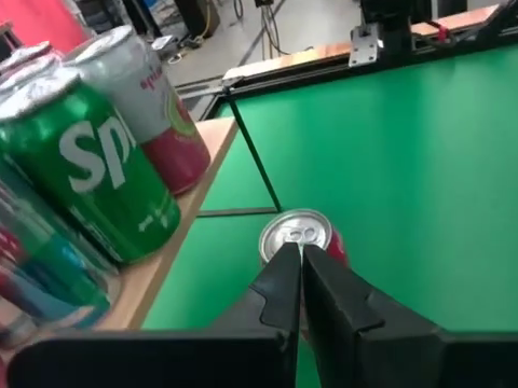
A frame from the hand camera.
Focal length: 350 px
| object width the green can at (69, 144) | 5.7cm. |
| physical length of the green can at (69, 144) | 12.1cm. |
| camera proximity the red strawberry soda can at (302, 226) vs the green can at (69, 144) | The green can. |
